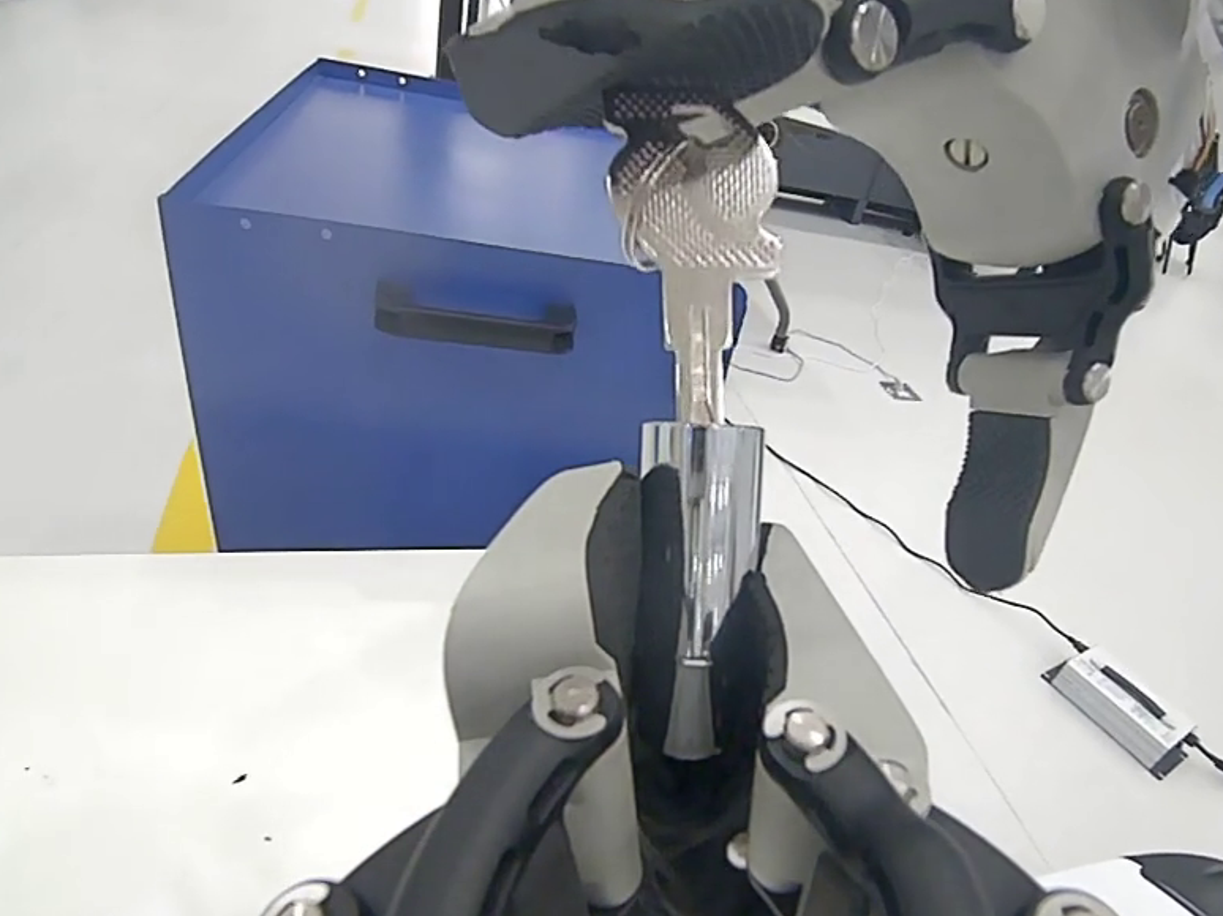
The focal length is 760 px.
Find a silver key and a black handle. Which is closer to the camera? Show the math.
Silver key: pixel (692, 177), depth ≈ 11.0 cm
Black handle: pixel (397, 316), depth ≈ 52.2 cm
Comparison: 11.0 < 52.2
Closer to the camera: silver key
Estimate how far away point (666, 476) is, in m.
0.114
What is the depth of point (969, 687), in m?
1.540
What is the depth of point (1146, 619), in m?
1.896
